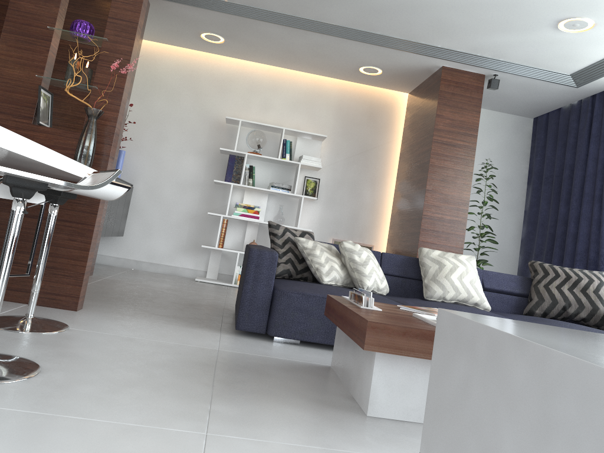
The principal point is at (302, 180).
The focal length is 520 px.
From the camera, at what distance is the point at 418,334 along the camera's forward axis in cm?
181

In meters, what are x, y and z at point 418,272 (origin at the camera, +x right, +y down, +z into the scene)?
(0.89, 0.71, 3.97)

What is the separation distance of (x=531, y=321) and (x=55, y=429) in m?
3.15

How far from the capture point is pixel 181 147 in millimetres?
5964

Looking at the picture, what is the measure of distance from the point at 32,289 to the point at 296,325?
1.35 metres

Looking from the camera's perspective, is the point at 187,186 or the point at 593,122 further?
the point at 187,186

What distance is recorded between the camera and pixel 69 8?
4265 millimetres

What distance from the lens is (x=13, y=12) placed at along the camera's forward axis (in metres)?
2.98

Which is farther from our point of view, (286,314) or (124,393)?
(286,314)

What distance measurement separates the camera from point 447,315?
671 mm

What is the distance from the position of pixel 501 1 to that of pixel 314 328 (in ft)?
8.91

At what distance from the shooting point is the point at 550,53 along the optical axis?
179 inches

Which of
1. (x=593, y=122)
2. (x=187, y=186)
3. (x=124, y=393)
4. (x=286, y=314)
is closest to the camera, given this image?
(x=124, y=393)

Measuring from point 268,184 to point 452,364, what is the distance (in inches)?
214

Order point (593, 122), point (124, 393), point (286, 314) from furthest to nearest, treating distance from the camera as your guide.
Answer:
point (593, 122), point (286, 314), point (124, 393)

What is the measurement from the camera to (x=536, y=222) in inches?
238

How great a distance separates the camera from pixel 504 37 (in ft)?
14.4

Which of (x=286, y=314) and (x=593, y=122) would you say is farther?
(x=593, y=122)

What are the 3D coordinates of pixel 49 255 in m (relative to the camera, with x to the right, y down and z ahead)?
(-1.39, 0.42, 2.87)

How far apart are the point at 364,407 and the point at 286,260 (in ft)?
5.73

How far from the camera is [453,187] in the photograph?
5.11 metres

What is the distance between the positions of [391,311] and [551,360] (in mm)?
1872

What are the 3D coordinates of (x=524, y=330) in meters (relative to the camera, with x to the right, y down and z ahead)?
(0.25, 0.17, 0.59)
